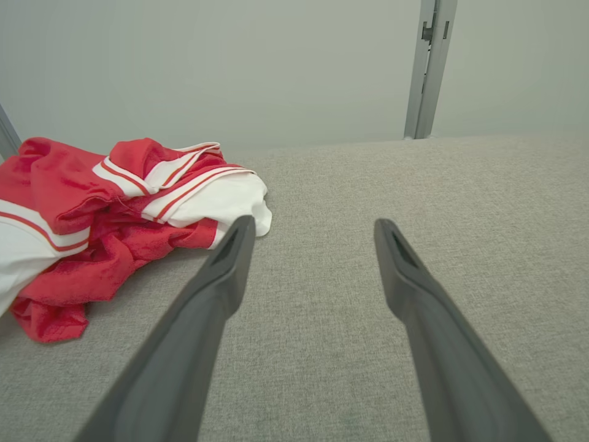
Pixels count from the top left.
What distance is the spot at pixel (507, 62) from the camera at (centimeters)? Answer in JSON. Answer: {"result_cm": 63.4}
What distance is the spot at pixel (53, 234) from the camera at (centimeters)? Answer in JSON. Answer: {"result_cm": 19.5}
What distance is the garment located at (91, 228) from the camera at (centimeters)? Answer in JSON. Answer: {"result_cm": 21.7}
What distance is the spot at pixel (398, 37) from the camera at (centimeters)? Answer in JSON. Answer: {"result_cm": 60.3}
